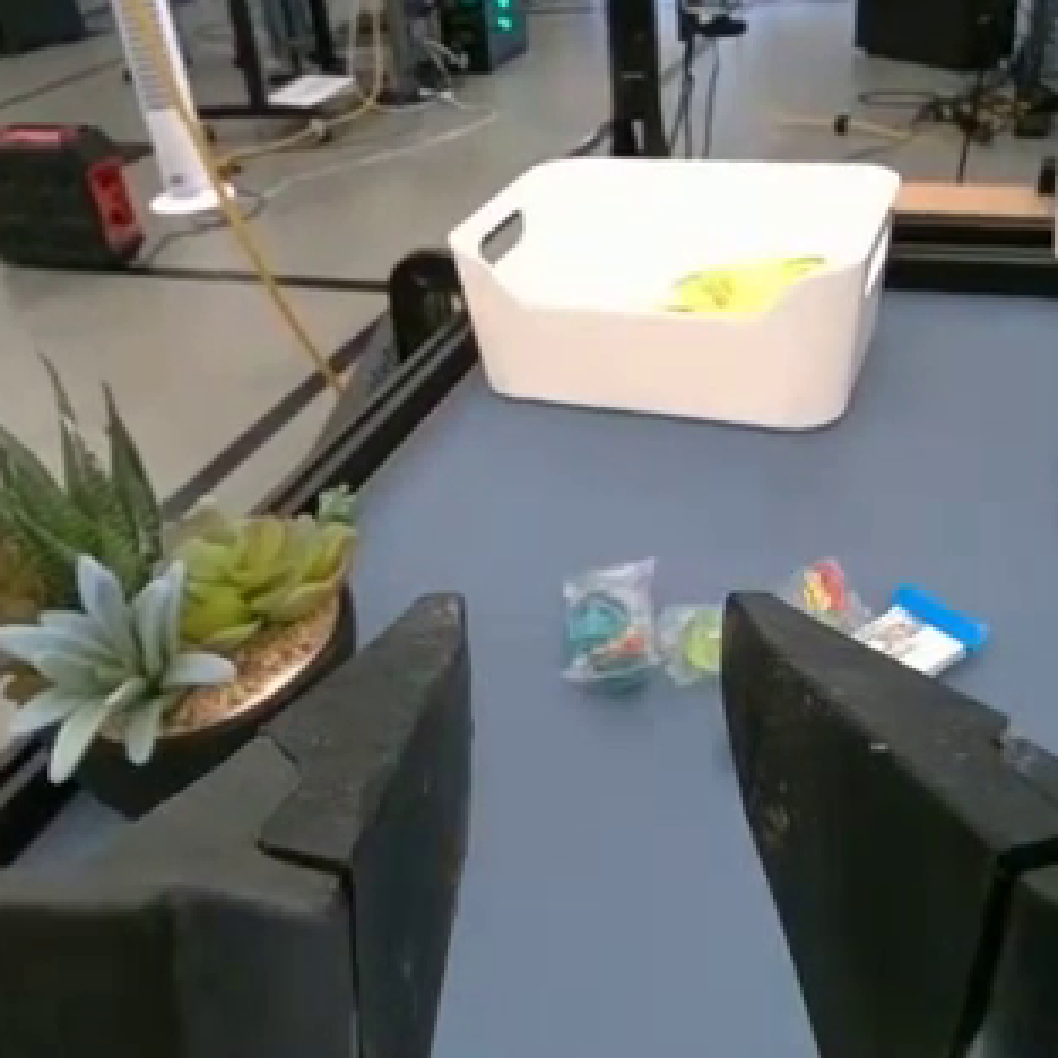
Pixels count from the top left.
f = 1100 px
[request] If a loop walks image rows from top to bottom, which of the potted plant or the yellow packet near x=713, y=279 does it hit last?
[reply] the potted plant
[request] If you cropped rows off the bottom of the photo one at a time, which of the potted plant or the yellow packet near x=713, y=279 would disappear first?
[reply] the potted plant
[request] If the yellow packet near x=713, y=279 is pushed straight away from the potted plant, which way does the yellow packet near x=713, y=279 slide in the image, left or right?
[reply] right
[request] Would swinging the camera left bring the potted plant closer to the middle of the image?
[reply] yes
[request] Would the yellow packet near x=713, y=279 lead if the yellow packet near x=713, y=279 and the potted plant got reeled in toward the camera together?
[reply] no
